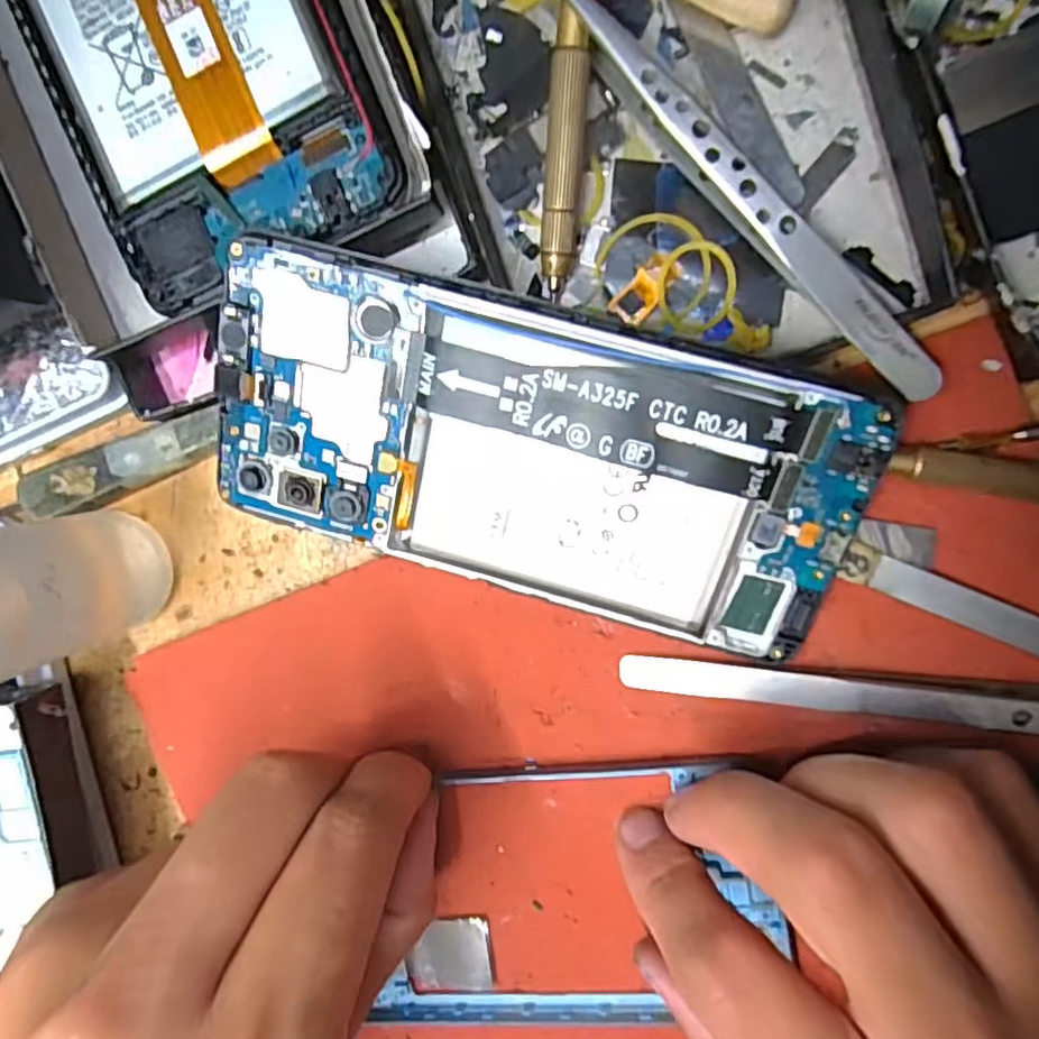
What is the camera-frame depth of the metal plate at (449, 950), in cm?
20.5
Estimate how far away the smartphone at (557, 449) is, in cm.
16.6
